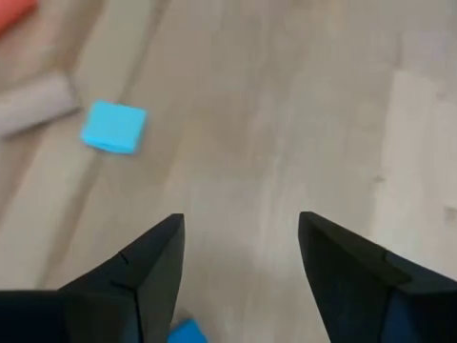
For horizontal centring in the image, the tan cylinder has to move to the right.
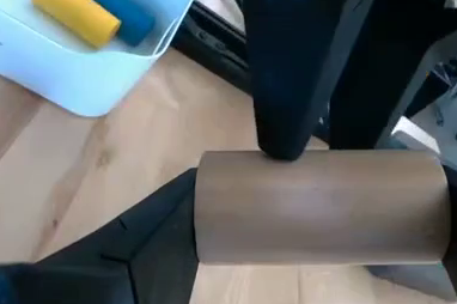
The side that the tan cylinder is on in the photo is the right.
